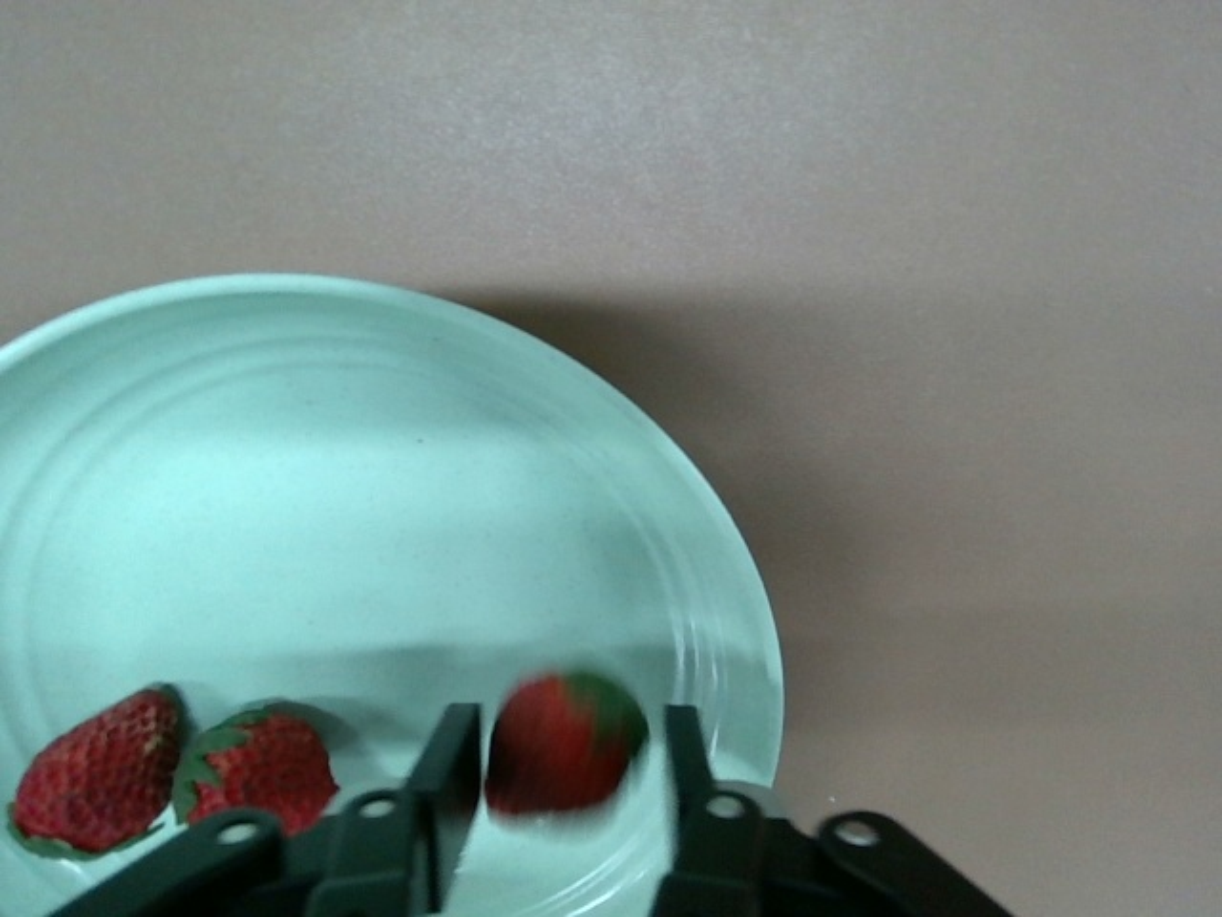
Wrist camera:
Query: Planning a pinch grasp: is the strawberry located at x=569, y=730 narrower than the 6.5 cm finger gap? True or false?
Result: true
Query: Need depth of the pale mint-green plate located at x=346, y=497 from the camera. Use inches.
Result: 6.7 in
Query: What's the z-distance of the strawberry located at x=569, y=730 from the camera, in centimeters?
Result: 15.0 cm
